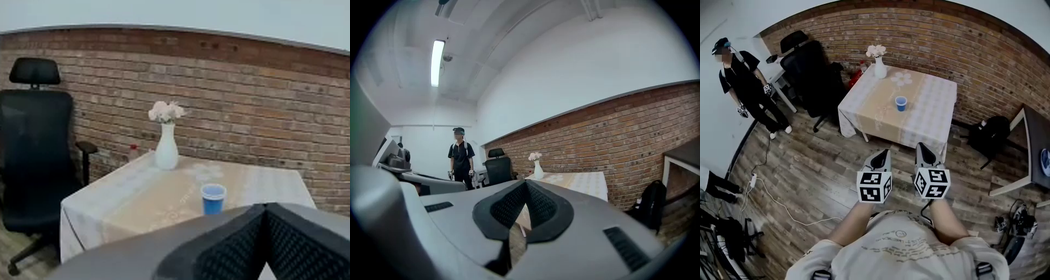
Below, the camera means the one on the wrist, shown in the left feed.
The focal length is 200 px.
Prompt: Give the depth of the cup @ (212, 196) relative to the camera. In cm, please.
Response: 56.1 centimeters.

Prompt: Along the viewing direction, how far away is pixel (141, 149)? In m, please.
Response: 1.388 meters.

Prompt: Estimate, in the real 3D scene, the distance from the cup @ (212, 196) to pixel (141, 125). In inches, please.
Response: 34.9 inches.

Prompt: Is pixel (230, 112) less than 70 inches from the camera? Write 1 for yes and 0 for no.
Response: 1

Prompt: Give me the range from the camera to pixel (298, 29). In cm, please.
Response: 75.4 centimeters.

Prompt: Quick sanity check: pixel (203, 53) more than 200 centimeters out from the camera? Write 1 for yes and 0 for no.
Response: 0

